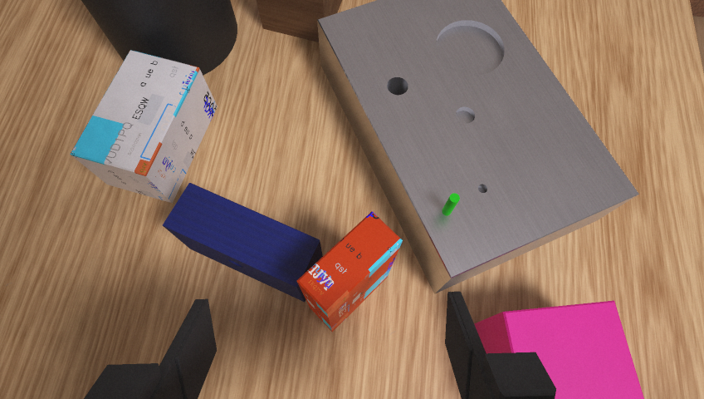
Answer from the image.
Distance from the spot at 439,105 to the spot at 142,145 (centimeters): 16.7
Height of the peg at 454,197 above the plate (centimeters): 1.9
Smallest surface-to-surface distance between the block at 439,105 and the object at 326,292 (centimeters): 2.1
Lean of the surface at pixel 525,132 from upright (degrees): 90
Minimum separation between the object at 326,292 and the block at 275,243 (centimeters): 0.5
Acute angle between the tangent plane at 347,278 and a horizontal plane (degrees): 0
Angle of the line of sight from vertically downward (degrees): 21
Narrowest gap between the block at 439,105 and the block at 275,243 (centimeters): 5.2
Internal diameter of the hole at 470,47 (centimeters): 4.1
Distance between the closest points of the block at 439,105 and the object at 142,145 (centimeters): 7.7
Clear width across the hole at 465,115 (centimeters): 1.1
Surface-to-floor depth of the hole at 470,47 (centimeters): 0.5
